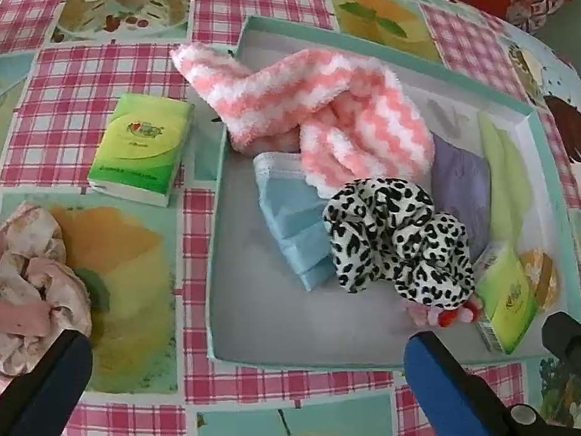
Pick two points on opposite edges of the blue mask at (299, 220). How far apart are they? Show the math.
Physical span: about 7.8 cm
Endpoints: (264, 153), (330, 278)
Span in the image = sqrt((330 - 264)^2 + (278 - 153)^2) = 141 px
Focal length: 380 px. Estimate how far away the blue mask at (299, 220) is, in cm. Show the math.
Distance = focal length * physical span / span in the image = 380 * 7.8 / 141 = 21.0 cm
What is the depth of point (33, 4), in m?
0.262
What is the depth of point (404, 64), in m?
0.271
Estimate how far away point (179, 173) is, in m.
0.229
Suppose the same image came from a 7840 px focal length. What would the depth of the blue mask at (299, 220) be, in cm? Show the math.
Distance = focal length * physical span / span in the image = 7840 * 7.8 / 141 = 433.7 cm
